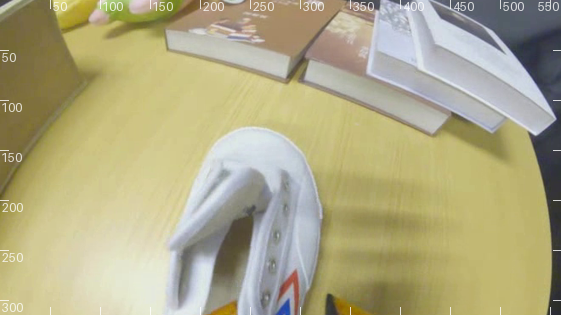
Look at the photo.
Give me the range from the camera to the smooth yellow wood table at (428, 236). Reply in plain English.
Approximately 20.6 centimetres.
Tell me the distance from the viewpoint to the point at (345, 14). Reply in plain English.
Looks like 36.3 centimetres.
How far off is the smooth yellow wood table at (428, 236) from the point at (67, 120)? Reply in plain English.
Roughly 39.1 centimetres in a straight line.
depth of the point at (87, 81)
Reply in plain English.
Looks like 27.9 centimetres.
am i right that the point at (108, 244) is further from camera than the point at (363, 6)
no
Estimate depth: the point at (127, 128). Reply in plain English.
It's about 24.1 centimetres away.
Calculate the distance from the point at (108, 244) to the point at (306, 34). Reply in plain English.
The distance is about 31.7 centimetres.
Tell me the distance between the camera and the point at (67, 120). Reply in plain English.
The point at (67, 120) sits about 24.4 centimetres away.
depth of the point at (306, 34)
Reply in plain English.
30.1 centimetres or so.
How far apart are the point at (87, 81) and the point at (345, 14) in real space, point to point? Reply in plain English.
They're about 36.9 centimetres apart.
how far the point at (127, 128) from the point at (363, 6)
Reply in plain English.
Straight line: 42.8 centimetres.
